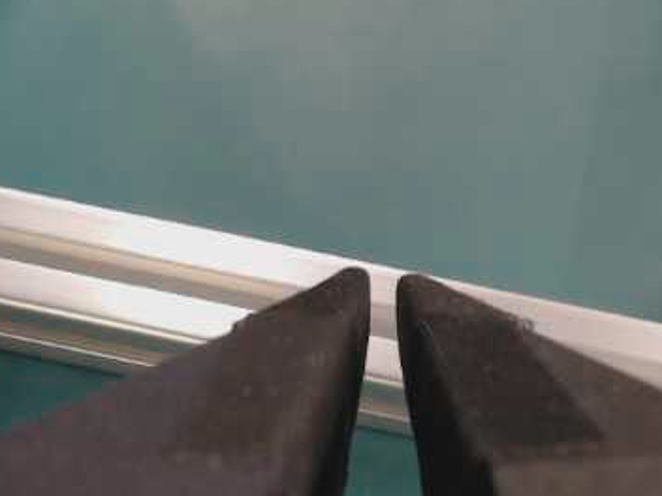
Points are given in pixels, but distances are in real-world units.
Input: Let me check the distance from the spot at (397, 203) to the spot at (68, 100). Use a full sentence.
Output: The real-world distance between the spot at (397, 203) and the spot at (68, 100) is approximately 9.5 centimetres.
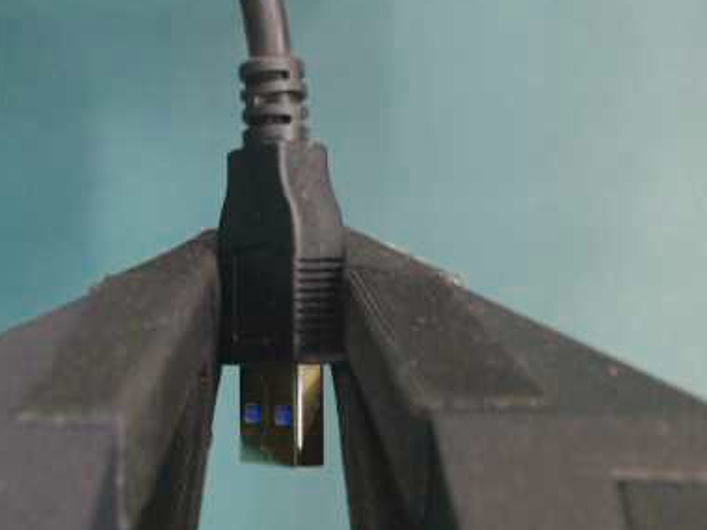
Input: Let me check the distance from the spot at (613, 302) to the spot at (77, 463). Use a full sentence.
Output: The real-world distance between the spot at (613, 302) and the spot at (77, 463) is approximately 16.7 centimetres.
